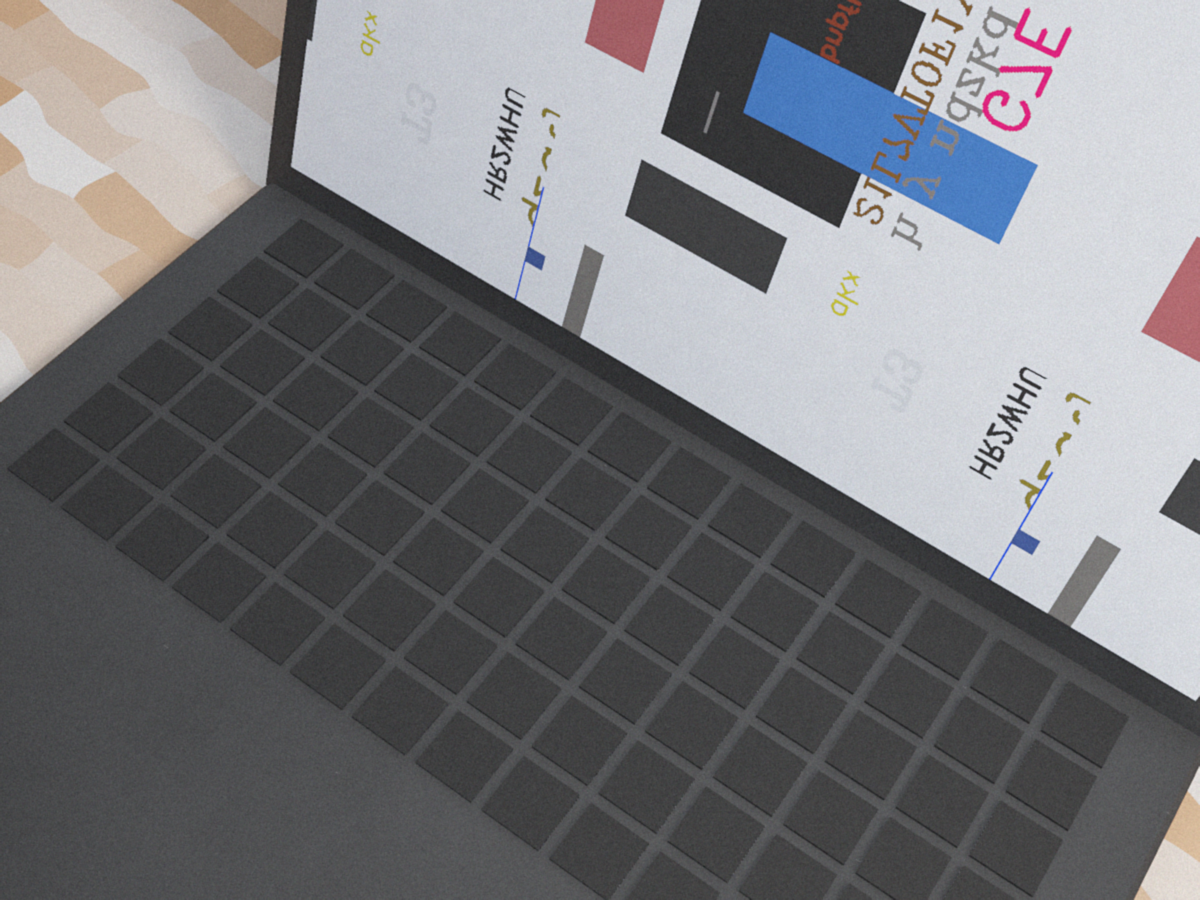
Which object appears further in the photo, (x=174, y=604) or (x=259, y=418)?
(x=259, y=418)

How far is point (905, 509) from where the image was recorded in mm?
373

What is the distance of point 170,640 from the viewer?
13.96 inches

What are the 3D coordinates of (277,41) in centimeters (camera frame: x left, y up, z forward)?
(10.8, 13.6, 49.6)

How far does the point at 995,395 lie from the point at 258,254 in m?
0.211

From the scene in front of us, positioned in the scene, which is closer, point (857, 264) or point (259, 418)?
point (857, 264)

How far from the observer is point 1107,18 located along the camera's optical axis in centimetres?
29.5

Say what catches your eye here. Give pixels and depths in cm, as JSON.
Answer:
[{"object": "laptop", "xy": [635, 472], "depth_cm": 39.0}]

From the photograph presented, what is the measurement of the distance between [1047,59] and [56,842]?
269mm

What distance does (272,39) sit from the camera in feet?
1.630

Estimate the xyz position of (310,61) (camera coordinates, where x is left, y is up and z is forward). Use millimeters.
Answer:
(80, 108, 412)

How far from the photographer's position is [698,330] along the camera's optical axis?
15.05 inches

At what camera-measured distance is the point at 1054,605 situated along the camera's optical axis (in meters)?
0.362

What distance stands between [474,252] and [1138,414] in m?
0.181

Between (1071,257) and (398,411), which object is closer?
(1071,257)

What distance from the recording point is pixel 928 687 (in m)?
0.359

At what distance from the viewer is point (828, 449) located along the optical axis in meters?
0.377

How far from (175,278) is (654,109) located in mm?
149
